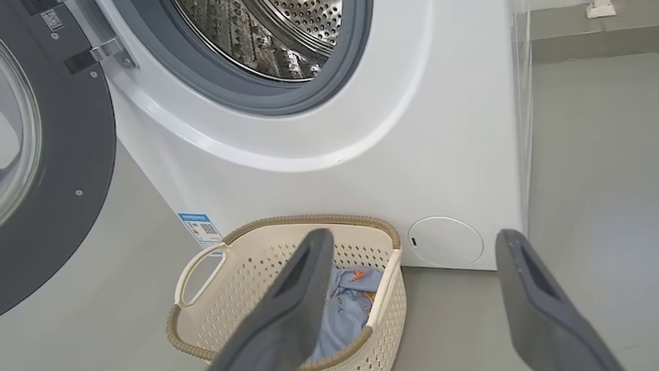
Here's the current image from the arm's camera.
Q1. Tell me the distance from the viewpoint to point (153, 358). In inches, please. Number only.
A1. 27.1

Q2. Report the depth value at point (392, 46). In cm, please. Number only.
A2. 41.6

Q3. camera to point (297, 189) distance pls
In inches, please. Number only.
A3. 23.3

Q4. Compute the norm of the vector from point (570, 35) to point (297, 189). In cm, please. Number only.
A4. 81.6

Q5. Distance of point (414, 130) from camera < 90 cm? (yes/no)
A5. yes

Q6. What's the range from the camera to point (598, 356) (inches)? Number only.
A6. 2.4

